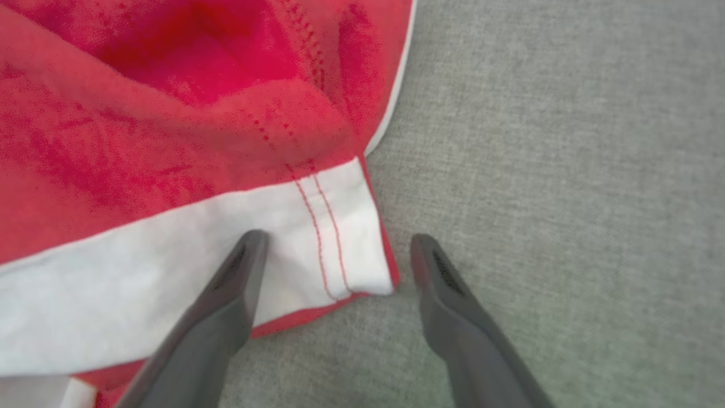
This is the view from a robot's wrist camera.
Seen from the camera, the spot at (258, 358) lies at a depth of 10 cm.
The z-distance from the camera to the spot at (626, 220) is 10 cm.
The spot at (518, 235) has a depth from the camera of 11 cm.
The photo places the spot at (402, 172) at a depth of 12 cm.
